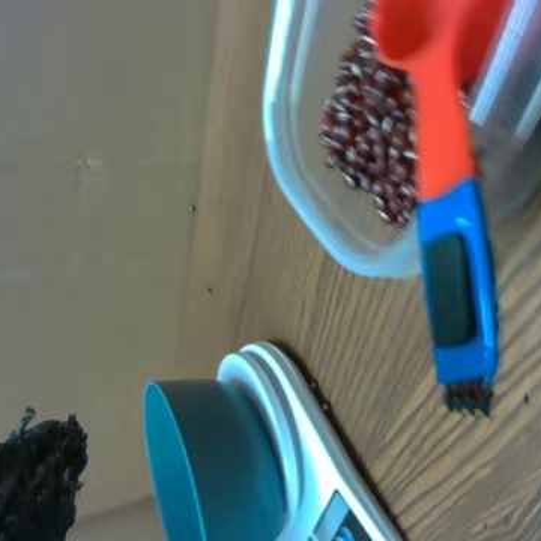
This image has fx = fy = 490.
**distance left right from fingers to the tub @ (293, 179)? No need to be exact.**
left by 15 millimeters

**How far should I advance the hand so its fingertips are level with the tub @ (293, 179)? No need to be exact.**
129 millimeters

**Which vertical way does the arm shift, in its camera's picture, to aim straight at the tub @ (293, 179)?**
up

